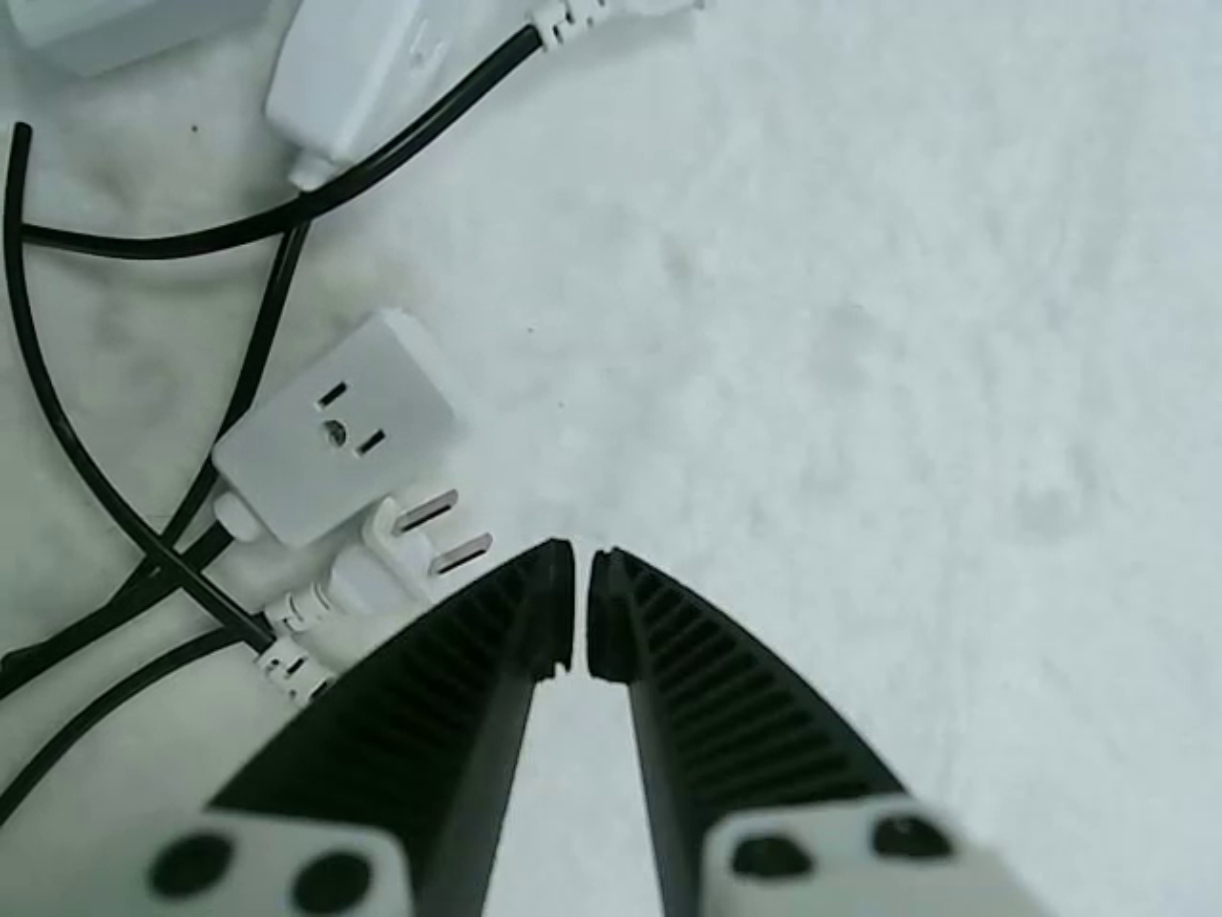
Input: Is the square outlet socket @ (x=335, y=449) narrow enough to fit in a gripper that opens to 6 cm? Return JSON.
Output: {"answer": true}
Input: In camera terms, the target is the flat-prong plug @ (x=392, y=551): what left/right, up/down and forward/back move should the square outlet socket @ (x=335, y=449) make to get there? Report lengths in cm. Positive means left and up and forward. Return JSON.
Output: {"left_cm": -1.0, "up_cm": -2.1, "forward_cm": 0.6}
